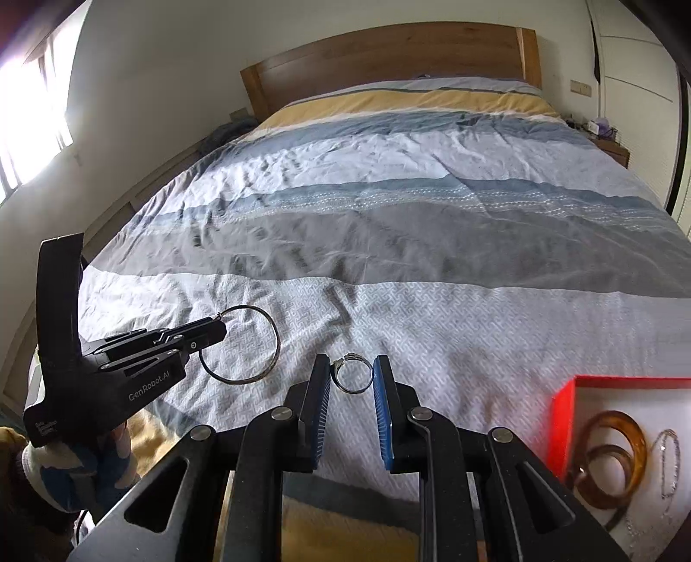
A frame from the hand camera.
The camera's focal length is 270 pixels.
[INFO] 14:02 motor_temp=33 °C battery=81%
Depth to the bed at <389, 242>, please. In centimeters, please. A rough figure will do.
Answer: 30
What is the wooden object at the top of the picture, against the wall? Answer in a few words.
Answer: A wooden headboard
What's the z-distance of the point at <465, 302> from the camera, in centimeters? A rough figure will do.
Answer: 21
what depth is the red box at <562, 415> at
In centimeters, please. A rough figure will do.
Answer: 12
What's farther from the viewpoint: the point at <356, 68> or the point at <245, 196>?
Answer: point at <356, 68>
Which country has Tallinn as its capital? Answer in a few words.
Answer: Estonia
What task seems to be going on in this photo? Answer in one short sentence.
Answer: Handheld grippers are being used to pick up and handle pieces of jewellery.
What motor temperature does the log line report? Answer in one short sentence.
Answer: The log line reports a motor temperature of 33 °C.
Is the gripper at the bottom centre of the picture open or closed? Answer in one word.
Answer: Closed
